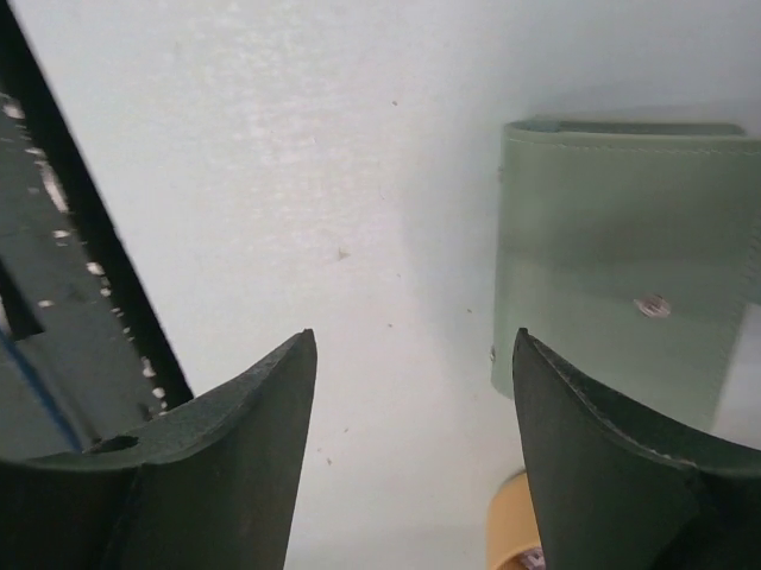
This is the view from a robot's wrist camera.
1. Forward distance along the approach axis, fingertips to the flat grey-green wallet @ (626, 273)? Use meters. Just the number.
0.024
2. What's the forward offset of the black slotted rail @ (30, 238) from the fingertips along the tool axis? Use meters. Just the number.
0.060
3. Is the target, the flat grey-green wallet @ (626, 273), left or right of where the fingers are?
right
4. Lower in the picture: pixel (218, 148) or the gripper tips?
The gripper tips
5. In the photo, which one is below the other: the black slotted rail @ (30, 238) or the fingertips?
The fingertips
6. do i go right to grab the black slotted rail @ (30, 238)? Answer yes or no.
No
